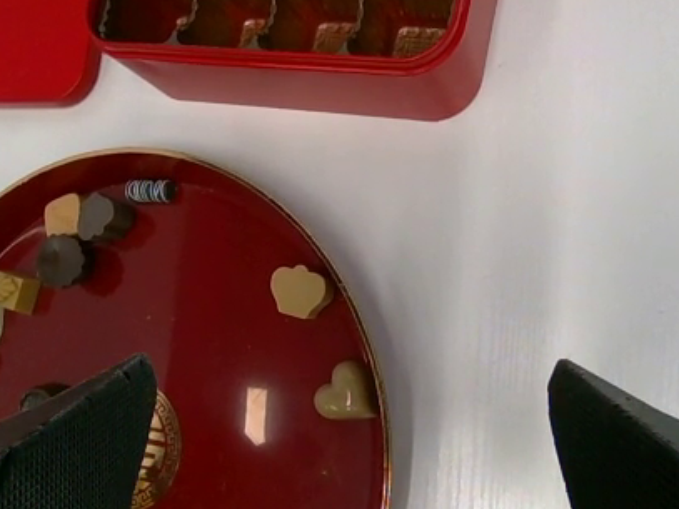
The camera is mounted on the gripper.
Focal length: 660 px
(1) Which direction, left or right, do you sweep the gold emblem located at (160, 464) to get it farther from the gripper, as the camera sees it?
Solution: left
(2) Would an arrow drawn from the gripper pointing away from the gold emblem aim to the right or left?
Solution: right
